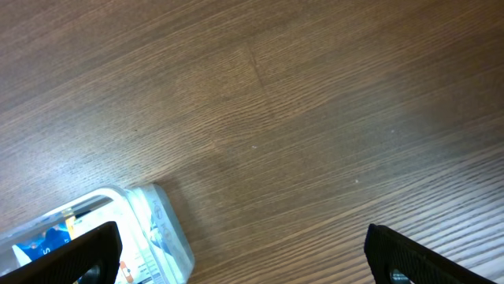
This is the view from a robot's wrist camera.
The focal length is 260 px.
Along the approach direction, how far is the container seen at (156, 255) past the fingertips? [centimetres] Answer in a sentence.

For the fingertips to be even with the container seen at (156, 255), the arm must advance 10.9 centimetres.

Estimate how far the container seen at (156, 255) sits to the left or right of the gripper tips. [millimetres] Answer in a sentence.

Lining my fingers up with the container seen at (156, 255) takes a sideways move of 93 millimetres to the left.

